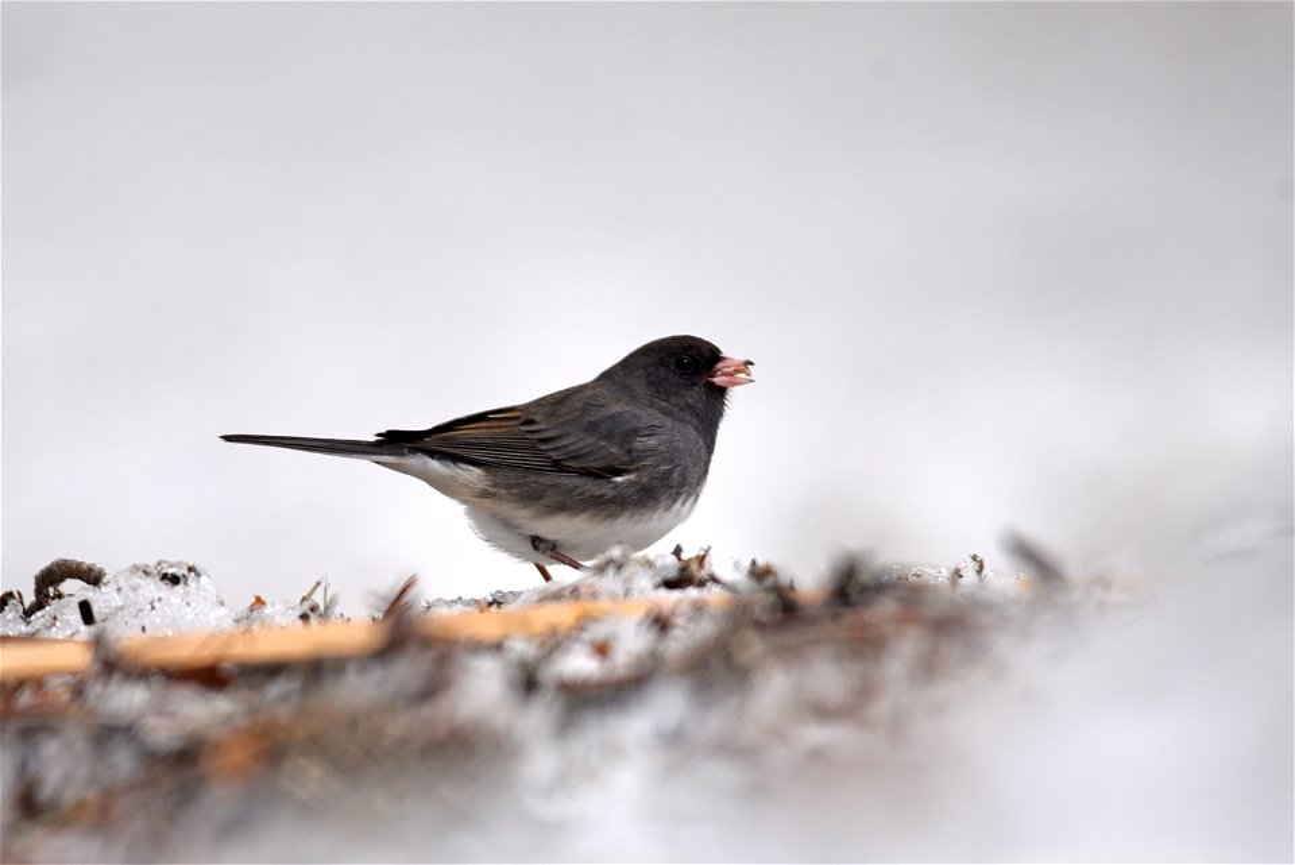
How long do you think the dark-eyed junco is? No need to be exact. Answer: 14 cm.
